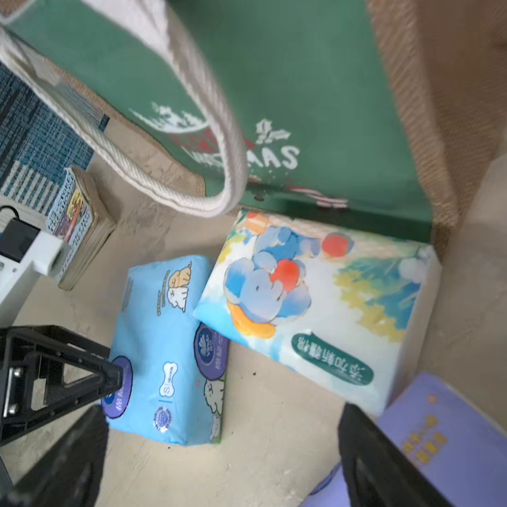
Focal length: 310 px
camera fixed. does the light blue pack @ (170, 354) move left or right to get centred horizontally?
Right.

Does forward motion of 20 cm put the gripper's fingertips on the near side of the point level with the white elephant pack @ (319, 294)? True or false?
False.

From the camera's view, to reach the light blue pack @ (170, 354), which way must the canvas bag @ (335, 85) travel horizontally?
Left.

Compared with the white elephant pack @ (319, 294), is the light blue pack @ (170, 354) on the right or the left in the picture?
Left.

